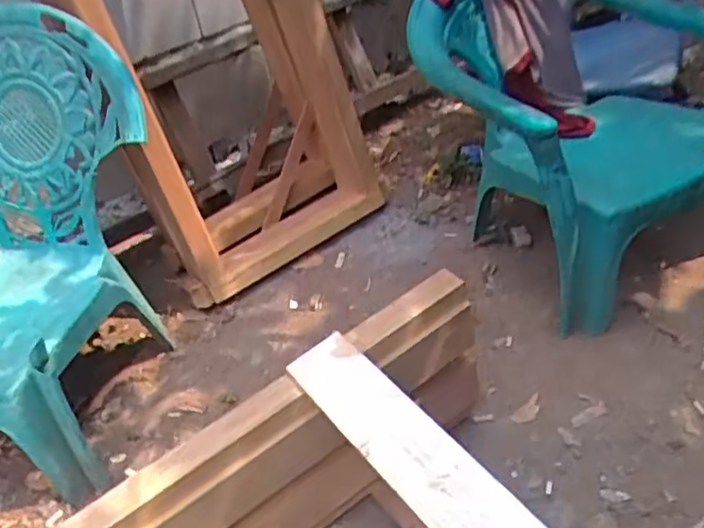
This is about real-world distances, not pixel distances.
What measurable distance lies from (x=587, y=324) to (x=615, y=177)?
273 millimetres

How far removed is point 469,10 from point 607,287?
1.740 feet

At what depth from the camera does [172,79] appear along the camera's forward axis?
1495 millimetres

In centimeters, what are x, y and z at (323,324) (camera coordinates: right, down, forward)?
(-5.9, 12.3, 133.2)

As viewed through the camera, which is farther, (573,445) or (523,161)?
(523,161)

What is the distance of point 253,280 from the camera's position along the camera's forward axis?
1.355 metres

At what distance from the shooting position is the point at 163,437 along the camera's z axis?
1.161 meters

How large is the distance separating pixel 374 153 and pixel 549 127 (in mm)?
766

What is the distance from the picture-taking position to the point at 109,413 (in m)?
1.195

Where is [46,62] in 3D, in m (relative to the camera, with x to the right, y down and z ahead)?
(-0.509, -0.336, 1.060)

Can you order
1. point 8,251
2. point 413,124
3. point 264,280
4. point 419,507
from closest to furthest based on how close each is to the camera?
point 419,507 → point 8,251 → point 264,280 → point 413,124

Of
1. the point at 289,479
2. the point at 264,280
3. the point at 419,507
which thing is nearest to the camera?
the point at 419,507

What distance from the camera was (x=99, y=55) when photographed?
1035 millimetres

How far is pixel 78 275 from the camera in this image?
1.169 metres

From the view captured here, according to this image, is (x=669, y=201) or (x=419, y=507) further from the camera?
(x=669, y=201)

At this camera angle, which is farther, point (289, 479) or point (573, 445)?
point (573, 445)

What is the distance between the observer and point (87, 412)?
120.8 cm

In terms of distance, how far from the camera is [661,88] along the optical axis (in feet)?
4.389

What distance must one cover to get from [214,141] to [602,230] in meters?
1.109

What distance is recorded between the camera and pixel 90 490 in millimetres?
1063

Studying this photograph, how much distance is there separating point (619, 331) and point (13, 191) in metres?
1.116

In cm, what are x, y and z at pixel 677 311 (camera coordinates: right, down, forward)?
(57.3, 8.3, 117.0)

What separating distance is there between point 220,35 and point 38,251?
2.153 ft
